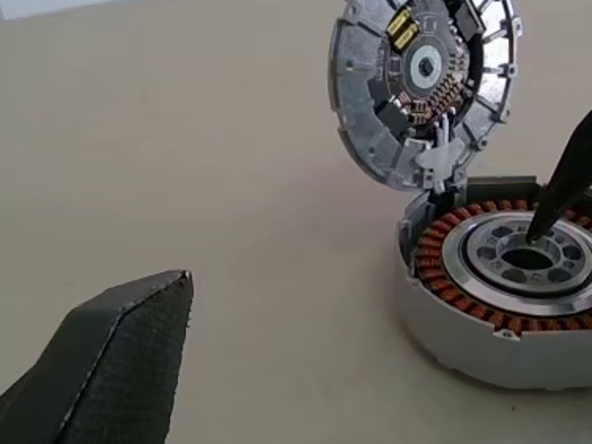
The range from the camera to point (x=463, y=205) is 0.238 m.
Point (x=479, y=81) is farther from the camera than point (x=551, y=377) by 0.035 m.
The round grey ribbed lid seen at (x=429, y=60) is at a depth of 0.205 m.
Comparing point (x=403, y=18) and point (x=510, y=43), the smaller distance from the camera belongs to point (x=403, y=18).
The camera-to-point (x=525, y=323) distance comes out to 0.190 m.
